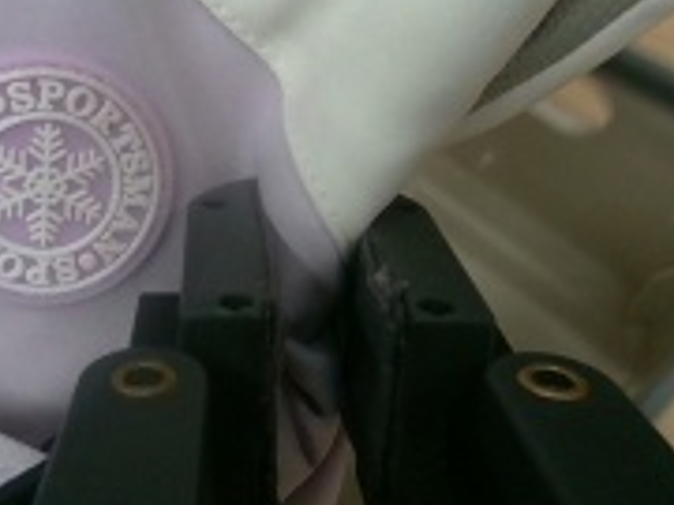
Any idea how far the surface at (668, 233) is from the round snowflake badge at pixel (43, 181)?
19.7 cm
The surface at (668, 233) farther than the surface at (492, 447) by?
16.7 cm
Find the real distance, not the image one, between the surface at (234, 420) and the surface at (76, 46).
4.2 cm
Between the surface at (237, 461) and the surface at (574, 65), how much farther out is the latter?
2.7 cm
